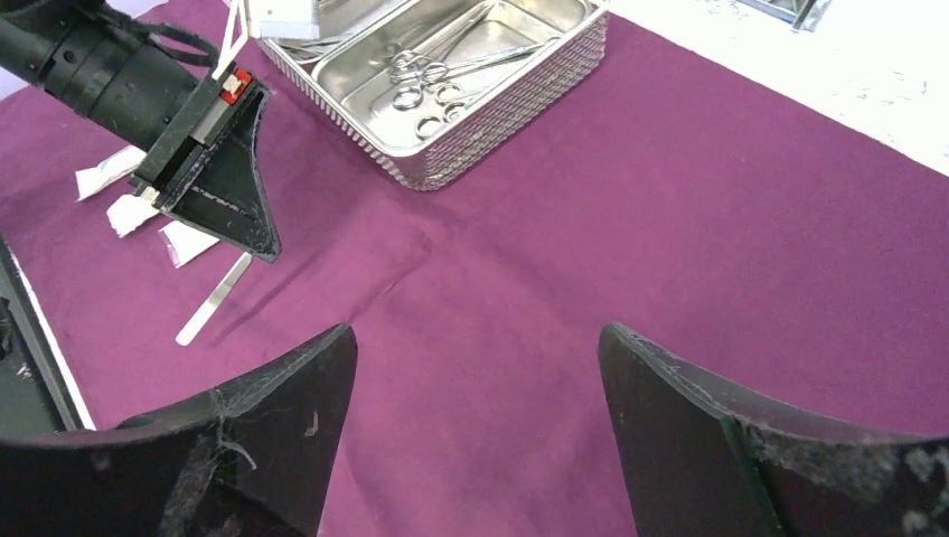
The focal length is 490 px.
- Give the depth of the cloth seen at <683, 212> relative to the camera.
(A) 0.578 m
(B) 0.255 m
(C) 0.384 m
- (C) 0.384 m
- How much do the fingers need to go left or right to get in line with the tray seen at <518, 86>?
(A) left by 0.033 m
(B) right by 0.033 m
- (B) right by 0.033 m
- How far left or right should I steer the arm to line up with the cloth?
(A) left by 0.163 m
(B) right by 0.163 m
- (B) right by 0.163 m
